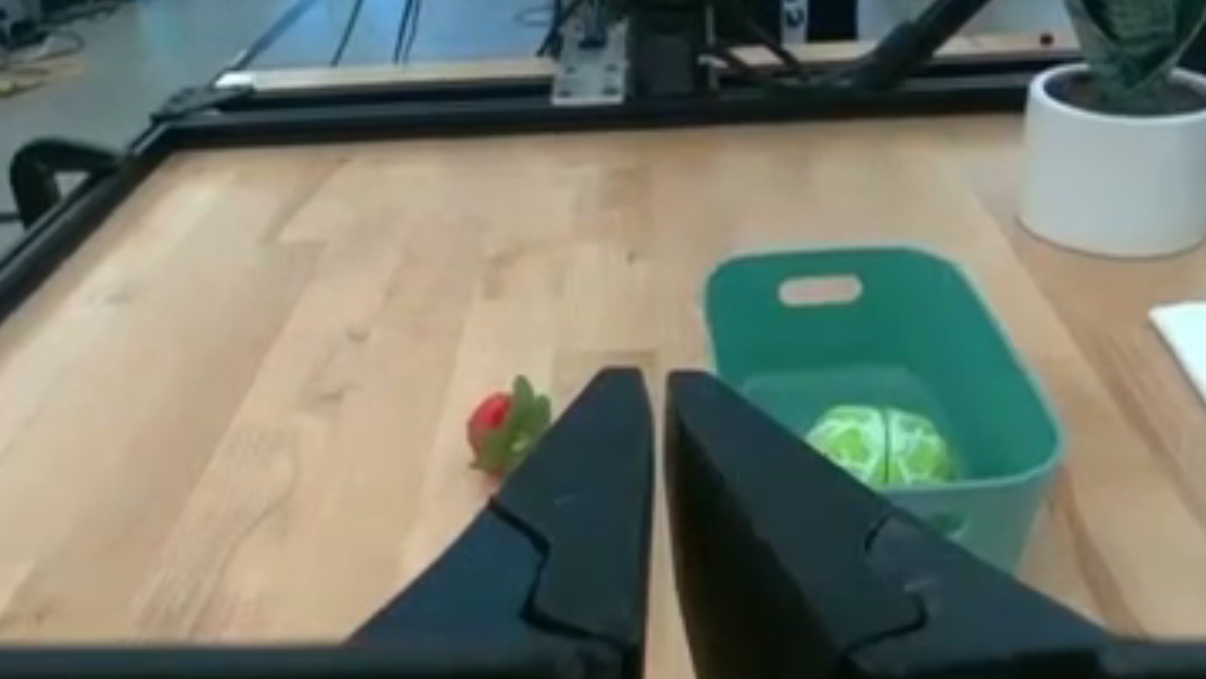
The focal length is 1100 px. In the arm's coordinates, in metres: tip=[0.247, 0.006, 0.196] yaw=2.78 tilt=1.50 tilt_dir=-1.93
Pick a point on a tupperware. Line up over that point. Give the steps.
Tupperware: at (876, 380)
Going straight down, the gripper lands: below the image
Error right in the image: about 0.108 m
Error up in the image: about 0.309 m
Image right, in the arm's axes = (cos(yaw), sin(yaw)) = (cos(2.78), sin(2.78)) = (-0.935, 0.354)
Image up, in the arm's axes = (-sin(yaw), cos(yaw)) = (-0.354, -0.935)
Move = error right * image right + error up * image up = 0.108 * (-0.935, 0.354) + 0.309 * (-0.354, -0.935) = (-0.210, -0.251) m
New position = tip + move = (0.247, 0.006) + (-0.210, -0.251) = (0.037, -0.245) m
Length of the move = sqrt((-0.210)^2 + (-0.251)^2) = 0.327 m
Lined up before moving (within 0.02 m)? 0.327 >= 0.02, so no
